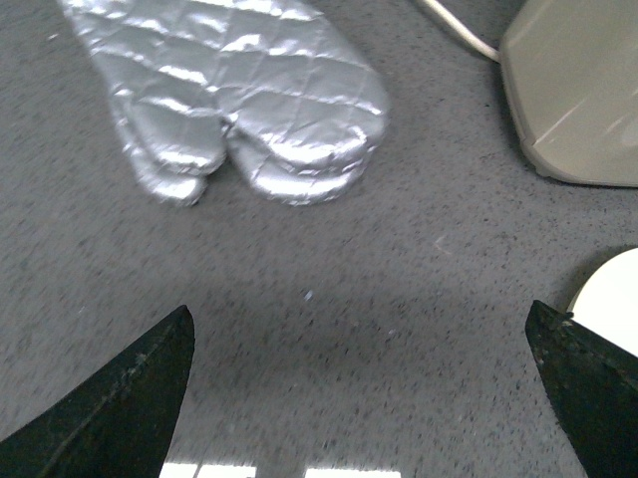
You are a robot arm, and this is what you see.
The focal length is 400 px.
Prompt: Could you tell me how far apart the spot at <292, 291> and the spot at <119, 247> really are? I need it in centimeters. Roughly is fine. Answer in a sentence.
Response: Taking depth into account, the spot at <292, 291> and the spot at <119, 247> are 11 centimetres apart.

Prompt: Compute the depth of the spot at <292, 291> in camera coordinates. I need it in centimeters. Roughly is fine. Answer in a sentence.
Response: Looking through the camera, the spot at <292, 291> is about 25 centimetres away.

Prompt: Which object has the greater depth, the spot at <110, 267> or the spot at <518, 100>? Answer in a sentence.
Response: Between the spot at <110, 267> and the spot at <518, 100>, the greater distance from the camera belongs to the spot at <518, 100>.

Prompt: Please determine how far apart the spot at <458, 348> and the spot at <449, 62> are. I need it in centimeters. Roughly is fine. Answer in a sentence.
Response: The direct distance between the spot at <458, 348> and the spot at <449, 62> works out to 24 centimetres.

